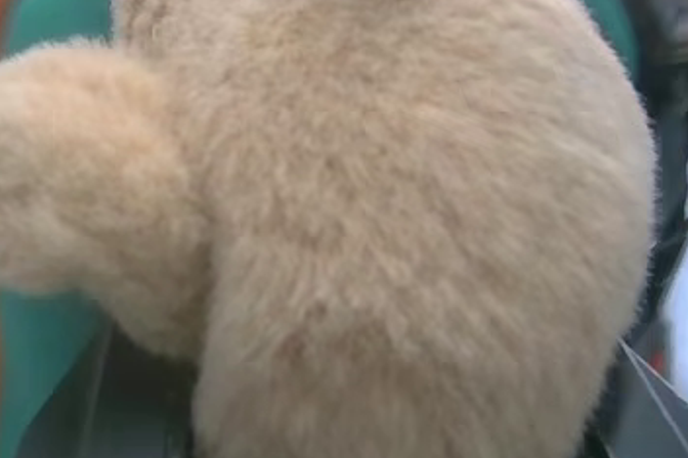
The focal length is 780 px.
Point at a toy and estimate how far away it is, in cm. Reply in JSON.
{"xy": [376, 304], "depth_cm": 5.8}
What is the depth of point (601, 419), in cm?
6.4
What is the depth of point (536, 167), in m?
0.062
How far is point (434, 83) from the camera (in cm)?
6.4
